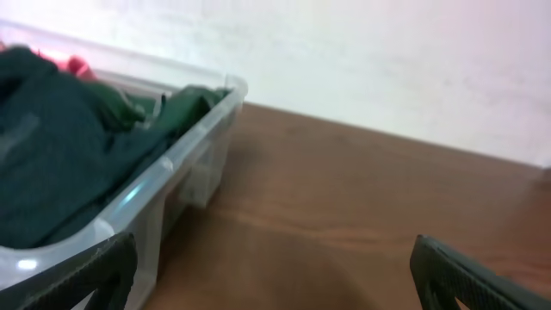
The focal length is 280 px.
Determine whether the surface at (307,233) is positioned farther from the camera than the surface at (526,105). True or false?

false

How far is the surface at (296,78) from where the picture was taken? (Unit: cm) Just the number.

57.4

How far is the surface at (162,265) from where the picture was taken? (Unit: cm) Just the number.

26.2

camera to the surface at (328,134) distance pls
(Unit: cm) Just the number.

55.7

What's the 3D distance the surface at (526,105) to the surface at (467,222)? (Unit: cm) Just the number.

33.0

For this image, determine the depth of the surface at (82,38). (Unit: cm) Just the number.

58.1

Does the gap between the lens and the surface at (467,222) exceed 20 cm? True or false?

true

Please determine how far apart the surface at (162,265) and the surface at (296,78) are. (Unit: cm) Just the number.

43.4

